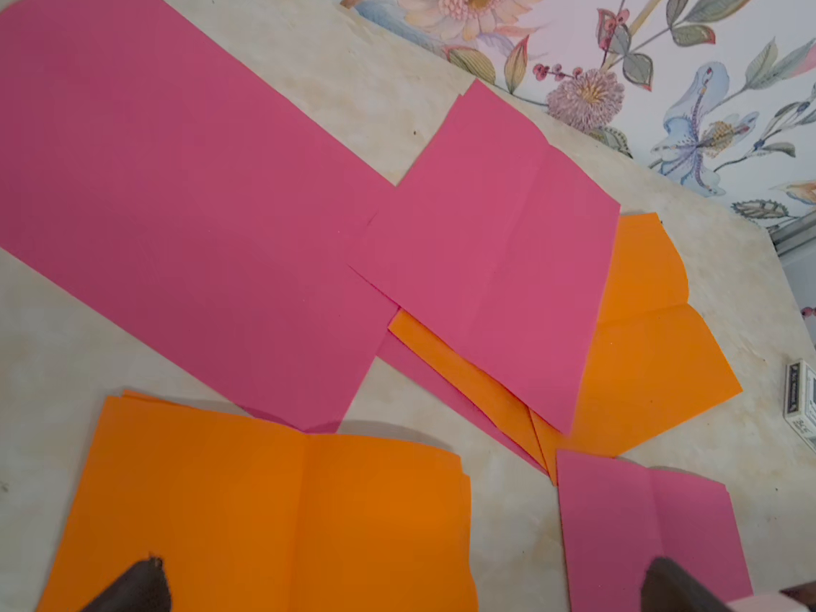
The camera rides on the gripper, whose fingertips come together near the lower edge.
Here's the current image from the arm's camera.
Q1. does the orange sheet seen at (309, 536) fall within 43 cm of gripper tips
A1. Yep

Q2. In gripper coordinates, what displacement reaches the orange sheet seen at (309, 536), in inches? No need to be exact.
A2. 2 to the left, 5 down, 4 forward

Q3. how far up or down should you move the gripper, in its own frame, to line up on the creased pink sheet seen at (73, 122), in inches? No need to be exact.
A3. 2 up

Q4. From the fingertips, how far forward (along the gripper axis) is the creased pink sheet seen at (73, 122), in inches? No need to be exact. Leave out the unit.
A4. 9

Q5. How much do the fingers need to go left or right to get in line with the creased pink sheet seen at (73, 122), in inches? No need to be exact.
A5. 8 to the left

